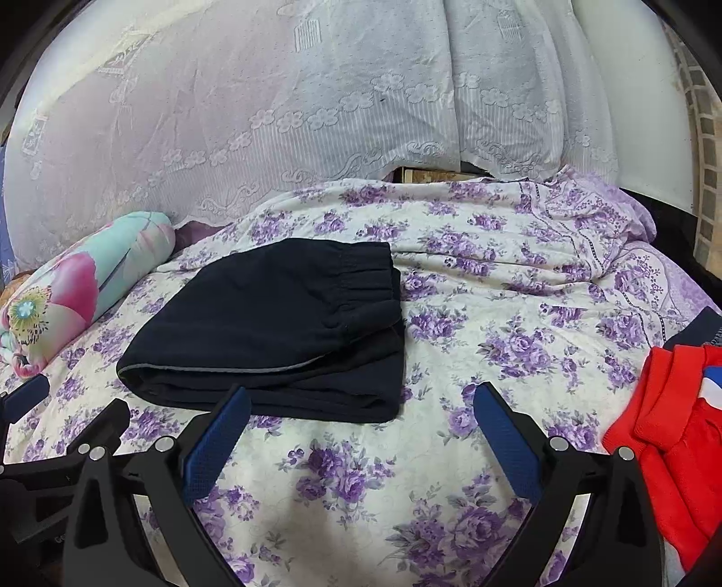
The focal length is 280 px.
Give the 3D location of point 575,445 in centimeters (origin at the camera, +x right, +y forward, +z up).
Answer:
(13.9, 12.6, -9.0)

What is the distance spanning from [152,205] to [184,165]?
13.0 cm

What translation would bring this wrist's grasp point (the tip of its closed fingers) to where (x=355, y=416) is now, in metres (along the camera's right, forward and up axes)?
(-0.006, 0.044, -0.034)

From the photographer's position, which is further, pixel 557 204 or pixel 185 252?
pixel 185 252

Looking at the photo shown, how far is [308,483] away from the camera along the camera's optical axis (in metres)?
0.133

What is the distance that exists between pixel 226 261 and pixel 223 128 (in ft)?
1.064

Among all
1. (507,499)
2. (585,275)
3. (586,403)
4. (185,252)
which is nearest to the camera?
(507,499)

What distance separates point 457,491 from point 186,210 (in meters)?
0.645

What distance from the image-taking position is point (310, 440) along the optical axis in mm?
160

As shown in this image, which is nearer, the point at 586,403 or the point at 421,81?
the point at 586,403

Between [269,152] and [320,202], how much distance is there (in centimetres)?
15.9

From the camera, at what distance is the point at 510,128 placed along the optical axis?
36.9 cm

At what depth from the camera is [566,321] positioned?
0.240 metres

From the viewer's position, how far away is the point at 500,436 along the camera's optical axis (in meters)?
0.086

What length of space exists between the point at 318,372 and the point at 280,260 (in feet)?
0.433

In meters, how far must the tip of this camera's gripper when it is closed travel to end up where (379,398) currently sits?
0.055

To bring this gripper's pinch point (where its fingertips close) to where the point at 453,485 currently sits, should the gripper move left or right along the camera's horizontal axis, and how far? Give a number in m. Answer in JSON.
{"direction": "right", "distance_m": 0.048}

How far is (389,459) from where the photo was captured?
5.73 inches

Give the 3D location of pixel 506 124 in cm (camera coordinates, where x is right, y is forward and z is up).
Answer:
(25.4, 36.7, 32.6)

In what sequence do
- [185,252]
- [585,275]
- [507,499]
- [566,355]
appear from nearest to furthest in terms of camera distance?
[507,499]
[566,355]
[585,275]
[185,252]

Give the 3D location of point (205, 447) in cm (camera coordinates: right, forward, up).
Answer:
(-5.0, 7.0, -4.4)

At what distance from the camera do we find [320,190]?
39.3 cm

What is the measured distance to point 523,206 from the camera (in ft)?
1.249

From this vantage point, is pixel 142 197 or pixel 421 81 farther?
pixel 142 197

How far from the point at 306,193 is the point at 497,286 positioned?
302 mm

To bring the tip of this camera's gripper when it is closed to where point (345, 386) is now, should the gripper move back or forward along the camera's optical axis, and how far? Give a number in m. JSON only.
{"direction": "forward", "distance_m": 0.055}

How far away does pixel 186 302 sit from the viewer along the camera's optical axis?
250mm
